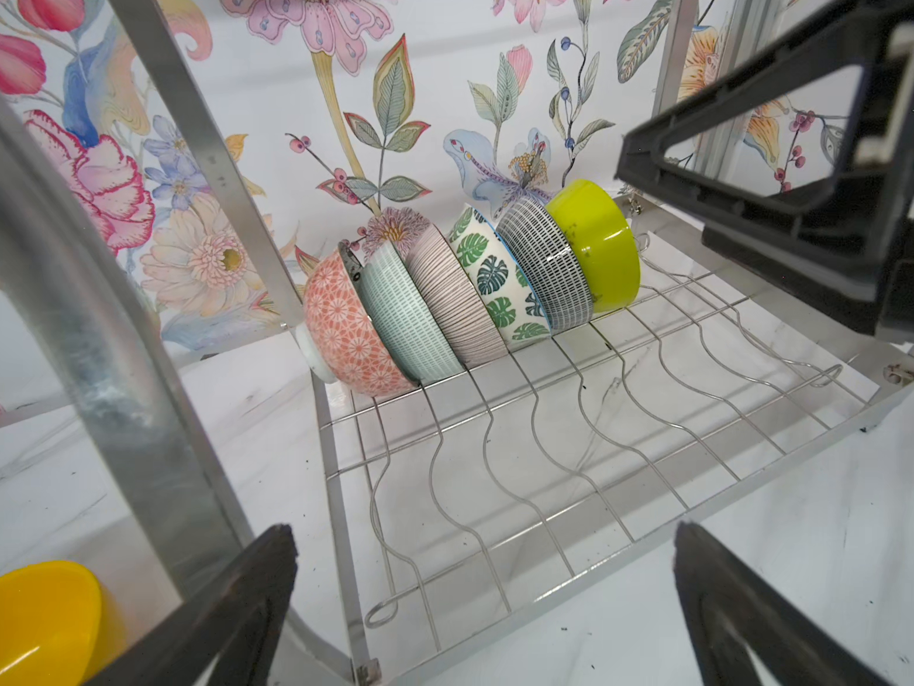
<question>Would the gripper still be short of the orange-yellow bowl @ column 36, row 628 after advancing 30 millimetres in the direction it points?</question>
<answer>Yes.</answer>
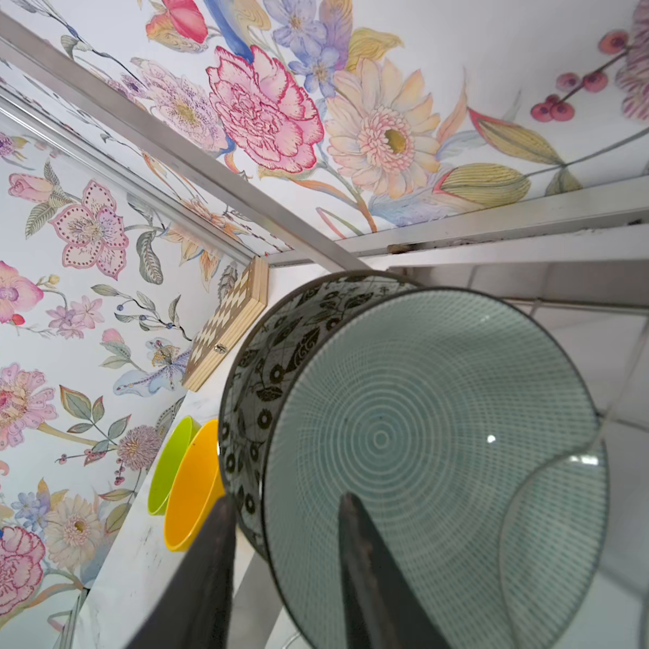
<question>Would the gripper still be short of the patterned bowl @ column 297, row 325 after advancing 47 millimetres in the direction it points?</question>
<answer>Yes.</answer>
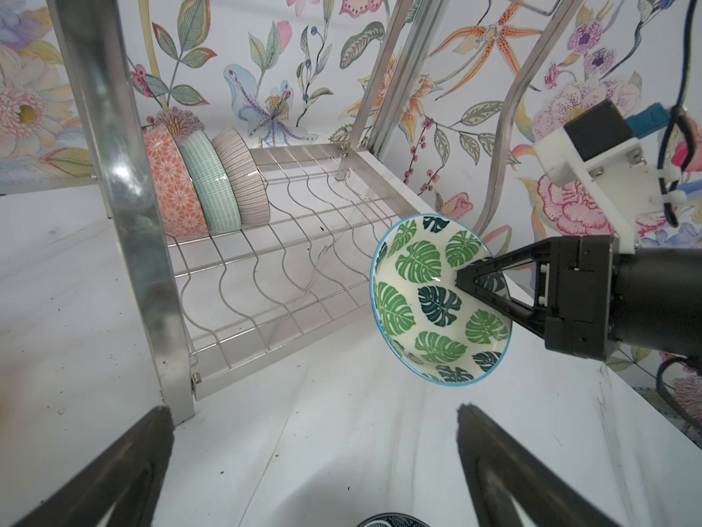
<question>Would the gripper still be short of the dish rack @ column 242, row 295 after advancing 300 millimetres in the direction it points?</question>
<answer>No.</answer>
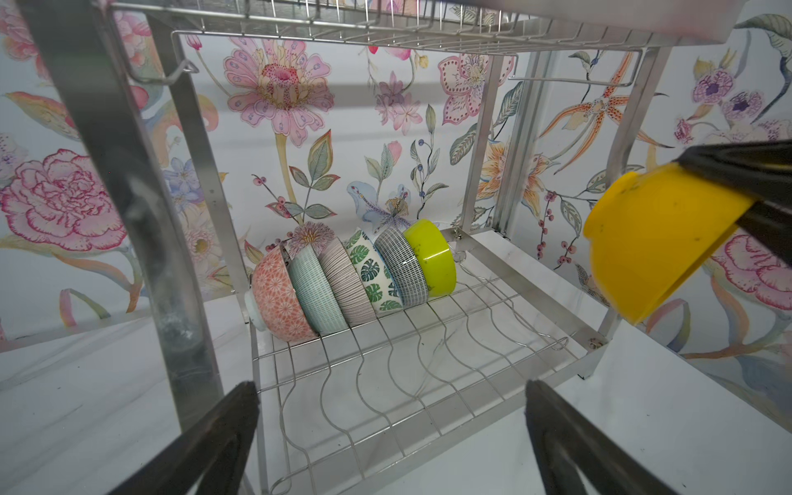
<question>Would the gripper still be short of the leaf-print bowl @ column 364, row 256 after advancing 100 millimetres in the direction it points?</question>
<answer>Yes.</answer>
